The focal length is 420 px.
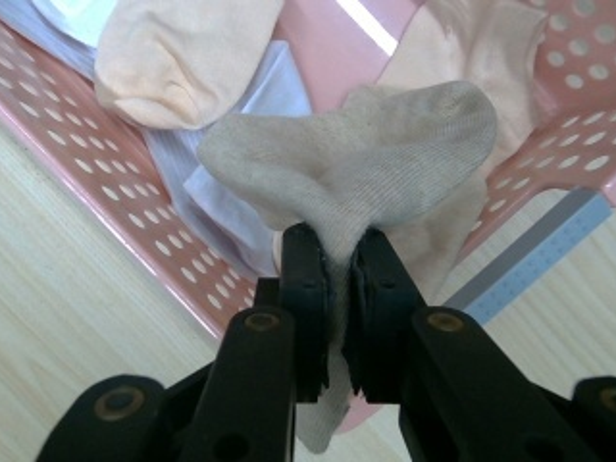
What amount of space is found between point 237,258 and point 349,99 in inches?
4.10

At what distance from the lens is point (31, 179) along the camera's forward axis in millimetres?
231

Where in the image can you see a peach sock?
[176, 58]

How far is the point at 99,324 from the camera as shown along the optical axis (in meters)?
0.241

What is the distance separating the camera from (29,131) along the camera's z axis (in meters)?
0.148

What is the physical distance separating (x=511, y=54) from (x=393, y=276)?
0.601 ft

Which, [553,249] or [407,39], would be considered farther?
[407,39]

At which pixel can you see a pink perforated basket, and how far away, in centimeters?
[89, 181], 15.7 centimeters

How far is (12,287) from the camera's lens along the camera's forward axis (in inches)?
9.32

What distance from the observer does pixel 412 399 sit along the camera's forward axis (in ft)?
0.239

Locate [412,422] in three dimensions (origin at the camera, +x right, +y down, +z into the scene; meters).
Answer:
(0.018, 0.033, 0.072)

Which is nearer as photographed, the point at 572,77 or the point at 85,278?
the point at 572,77

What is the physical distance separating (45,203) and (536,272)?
9.80 inches

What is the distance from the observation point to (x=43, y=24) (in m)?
0.213

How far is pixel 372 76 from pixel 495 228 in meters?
0.103

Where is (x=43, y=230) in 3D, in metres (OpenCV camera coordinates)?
(-0.152, -0.001, 0.234)

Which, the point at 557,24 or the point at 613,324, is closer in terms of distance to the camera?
the point at 557,24

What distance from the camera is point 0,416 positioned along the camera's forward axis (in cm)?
24.5

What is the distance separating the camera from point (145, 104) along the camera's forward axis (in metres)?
0.203

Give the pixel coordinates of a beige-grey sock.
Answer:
[368, 160]
